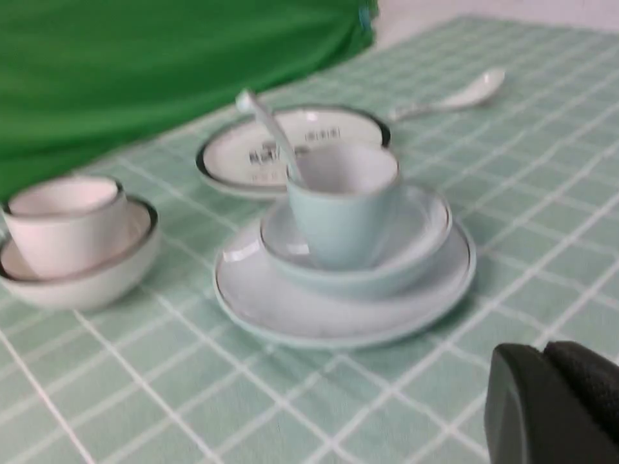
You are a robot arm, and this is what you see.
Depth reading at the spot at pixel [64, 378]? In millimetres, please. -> Approximately 362 millimetres
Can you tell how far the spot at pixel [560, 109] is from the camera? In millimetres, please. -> Approximately 616 millimetres
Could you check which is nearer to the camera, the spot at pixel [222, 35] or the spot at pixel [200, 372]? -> The spot at pixel [200, 372]
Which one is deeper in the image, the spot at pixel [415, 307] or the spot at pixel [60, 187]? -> The spot at pixel [60, 187]
